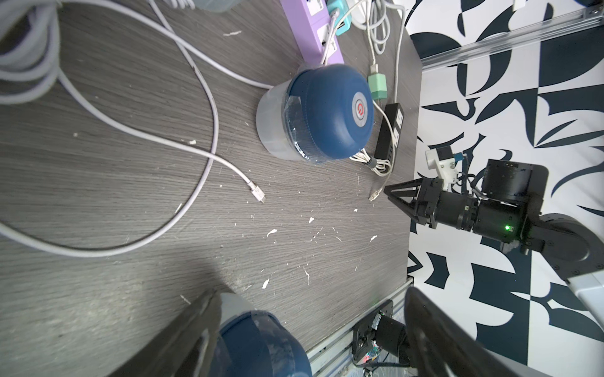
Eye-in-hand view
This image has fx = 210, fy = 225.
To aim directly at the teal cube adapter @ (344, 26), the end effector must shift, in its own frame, up.
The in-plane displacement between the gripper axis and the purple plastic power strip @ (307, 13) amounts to 0.00 meters to the left and 0.14 meters up.
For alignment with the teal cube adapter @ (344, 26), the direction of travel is right.
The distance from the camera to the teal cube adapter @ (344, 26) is 0.32 meters.
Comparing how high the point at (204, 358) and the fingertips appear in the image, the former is lower.
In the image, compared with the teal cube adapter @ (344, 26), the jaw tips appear lower.
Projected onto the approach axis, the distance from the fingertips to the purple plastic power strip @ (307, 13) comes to 0.25 meters.
